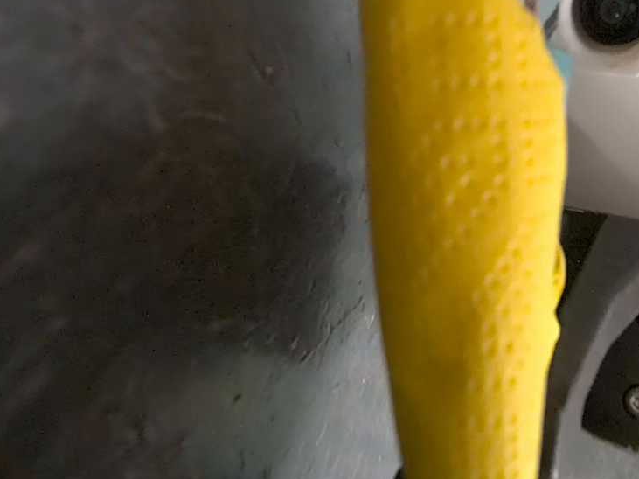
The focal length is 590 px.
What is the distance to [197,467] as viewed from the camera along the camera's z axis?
0.097 meters

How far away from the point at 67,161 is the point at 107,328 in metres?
0.018

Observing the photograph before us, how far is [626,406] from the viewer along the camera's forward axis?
0.132 metres

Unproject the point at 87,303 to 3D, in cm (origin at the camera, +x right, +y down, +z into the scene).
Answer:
(-2.1, 0.5, 6.5)

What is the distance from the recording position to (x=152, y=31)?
6.3cm

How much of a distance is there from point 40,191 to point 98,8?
1.5cm

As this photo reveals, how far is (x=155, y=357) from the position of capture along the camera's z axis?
78 mm

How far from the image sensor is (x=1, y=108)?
0.164 feet

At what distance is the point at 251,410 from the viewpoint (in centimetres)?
11.3

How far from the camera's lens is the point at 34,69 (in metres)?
0.052

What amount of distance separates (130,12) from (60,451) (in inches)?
1.56

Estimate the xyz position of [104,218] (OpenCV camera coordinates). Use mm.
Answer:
(-20, -2, 64)

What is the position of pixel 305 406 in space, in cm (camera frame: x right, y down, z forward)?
(-0.1, 3.5, 14.6)

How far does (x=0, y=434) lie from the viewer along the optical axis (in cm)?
5.9

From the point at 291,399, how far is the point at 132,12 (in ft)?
0.298

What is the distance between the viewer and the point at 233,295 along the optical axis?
0.095m
